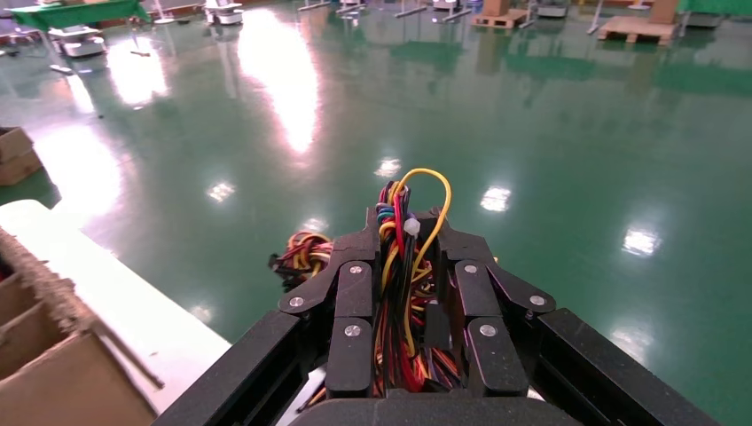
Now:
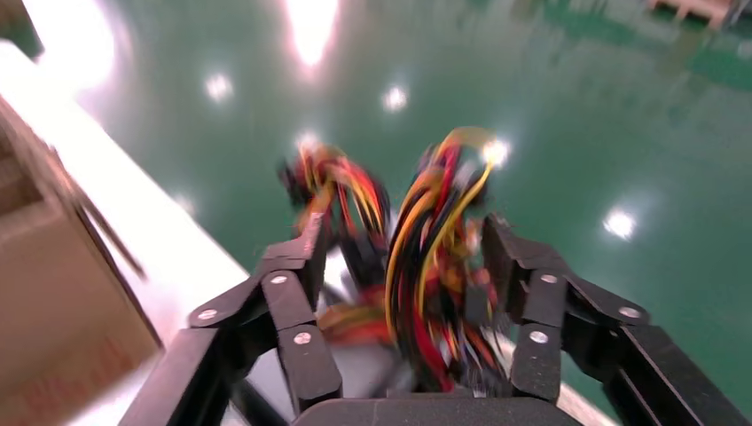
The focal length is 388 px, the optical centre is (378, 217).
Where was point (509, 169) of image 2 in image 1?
[509, 212]
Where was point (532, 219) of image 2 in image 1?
[544, 256]
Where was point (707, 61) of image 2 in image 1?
[670, 75]
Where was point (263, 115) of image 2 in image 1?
[264, 209]
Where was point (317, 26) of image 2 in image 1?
[302, 119]
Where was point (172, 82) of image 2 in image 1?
[176, 196]
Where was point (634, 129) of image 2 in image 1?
[620, 149]
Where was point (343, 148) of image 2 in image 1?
[344, 227]
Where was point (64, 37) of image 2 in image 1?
[76, 176]
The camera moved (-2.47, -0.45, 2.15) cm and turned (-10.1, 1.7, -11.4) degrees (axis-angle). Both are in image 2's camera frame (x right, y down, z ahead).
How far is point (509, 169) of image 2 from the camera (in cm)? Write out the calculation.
Same point in image 1: (509, 212)
Lens distortion: small
With the camera's turn undone = (509, 212) rotated by (10.1, -1.7, 11.4) degrees = (503, 169)
Parallax in x = 503 − 509 = -6 px, too small to triangulate
Depth by eye ≈ 209.5 cm
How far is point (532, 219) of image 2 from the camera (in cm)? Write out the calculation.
Same point in image 1: (544, 256)
Lens distortion: small
With the camera's turn undone = (544, 256) rotated by (10.1, -1.7, 11.4) degrees = (525, 218)
Parallax in x = 525 − 532 = -7 px, too small to triangulate
Depth by eye ≈ 185.9 cm
